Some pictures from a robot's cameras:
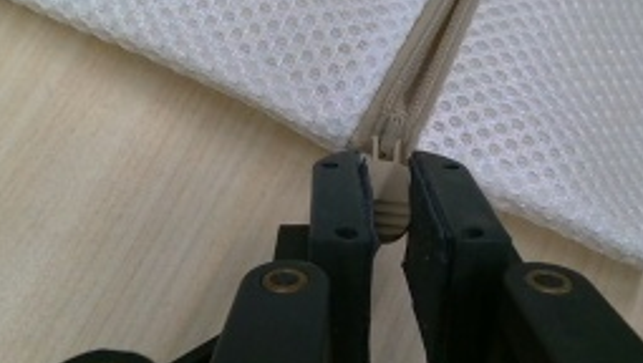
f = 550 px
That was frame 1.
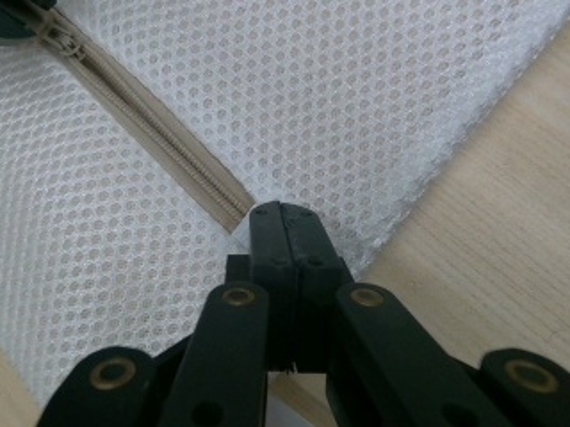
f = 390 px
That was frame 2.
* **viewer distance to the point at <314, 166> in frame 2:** 110 millimeters.
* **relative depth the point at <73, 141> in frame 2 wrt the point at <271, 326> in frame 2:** 42 millimeters.
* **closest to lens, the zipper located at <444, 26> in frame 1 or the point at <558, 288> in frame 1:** The point at <558, 288> in frame 1.
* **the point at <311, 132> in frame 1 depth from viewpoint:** 129 millimeters.
